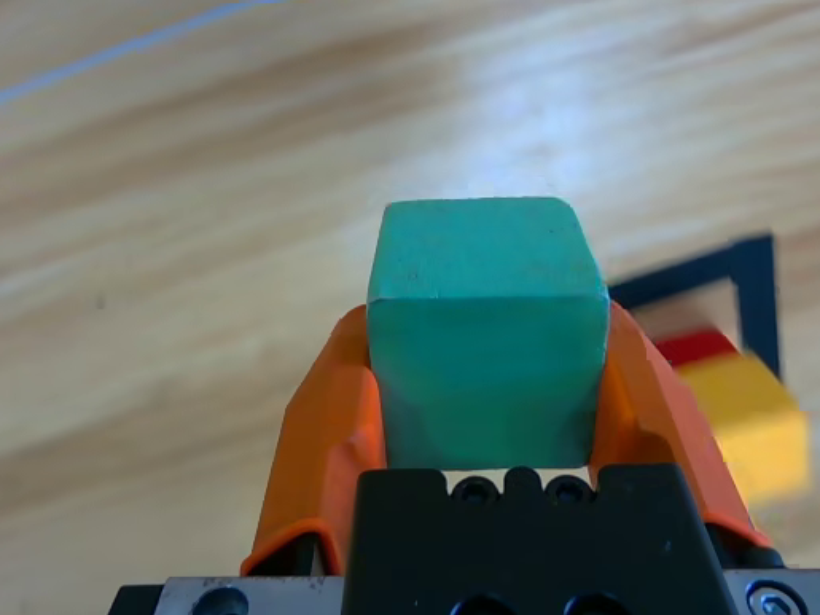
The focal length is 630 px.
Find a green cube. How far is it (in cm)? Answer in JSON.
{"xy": [483, 327], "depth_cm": 10.9}
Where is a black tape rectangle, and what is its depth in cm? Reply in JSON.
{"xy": [722, 270], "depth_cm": 28.0}
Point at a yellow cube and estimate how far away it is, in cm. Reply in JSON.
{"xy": [749, 426], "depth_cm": 22.3}
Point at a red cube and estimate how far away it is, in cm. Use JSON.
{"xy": [695, 346], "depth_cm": 28.4}
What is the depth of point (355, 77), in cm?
23.2
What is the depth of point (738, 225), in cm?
27.0
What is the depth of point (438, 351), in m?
0.112
